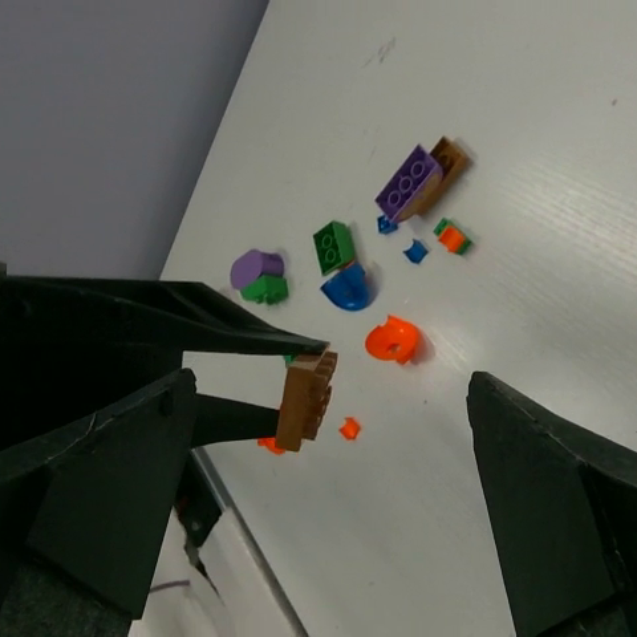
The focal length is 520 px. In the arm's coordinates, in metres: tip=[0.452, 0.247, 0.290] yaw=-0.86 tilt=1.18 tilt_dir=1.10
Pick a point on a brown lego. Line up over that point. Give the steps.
Brown lego: pixel (307, 390)
Spot straight below the gripper: (626, 388)
Gap right in the image ≈ -0.036 m
Gap up in the image ≈ -0.002 m
Image right, in the arm's axes = (cos(yaw), sin(yaw)) = (cos(-0.86), sin(-0.86)) = (0.652, -0.758)
Image up, in the arm's axes = (-sin(yaw), cos(yaw)) = (0.758, 0.652)
Move = gap right × image right + gap up × image up = -0.036 × (0.652, -0.758) + (-0.002) × (0.758, 0.652) = (-0.025, 0.026) m
Target = tip + move = (0.452, 0.247) + (-0.025, 0.026) = (0.427, 0.273) m
Length of the move = √((-0.025)² + 0.026²) = 0.036 m
Lined up before moving (within 0.02 m)? 0.036 ≥ 0.02, so no
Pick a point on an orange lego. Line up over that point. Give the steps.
Orange lego: pixel (393, 341)
Spot straight below the gripper: (626, 388)
Gap right in the image ≈ -0.188 m
Gap up in the image ≈ 0.044 m
Image right, in the arm's axes = (cos(yaw), sin(yaw)) = (cos(-0.86), sin(-0.86)) = (0.652, -0.758)
Image up, in the arm's axes = (-sin(yaw), cos(yaw)) = (0.758, 0.652)
Move = gap right × image right + gap up × image up = -0.188 × (0.652, -0.758) + 0.044 × (0.758, 0.652) = (-0.089, 0.171) m
Target = tip + move = (0.452, 0.247) + (-0.089, 0.171) = (0.363, 0.418) m
Length of the move = √((-0.089)² + 0.171²) = 0.193 m
Lined up before moving (within 0.02 m)? 0.193 ≥ 0.02, so no
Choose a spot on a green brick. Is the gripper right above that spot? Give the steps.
Green brick: pixel (333, 242)
Spot straight below the gripper: (626, 388)
Gap right in the image ≈ -0.251 m
Gap up in the image ≈ 0.146 m
Image right, in the arm's axes = (cos(yaw), sin(yaw)) = (cos(-0.86), sin(-0.86)) = (0.652, -0.758)
Image up, in the arm's axes = (-sin(yaw), cos(yaw)) = (0.758, 0.652)
Move = gap right × image right + gap up × image up = -0.251 × (0.652, -0.758) + 0.146 × (0.758, 0.652) = (-0.053, 0.285) m
Target = tip + move = (0.452, 0.247) + (-0.053, 0.285) = (0.399, 0.532) m
Length of the move = √((-0.053)² + 0.285²) = 0.290 m
Lined up (within 0.02 m)? 0.290 ≥ 0.02, so no
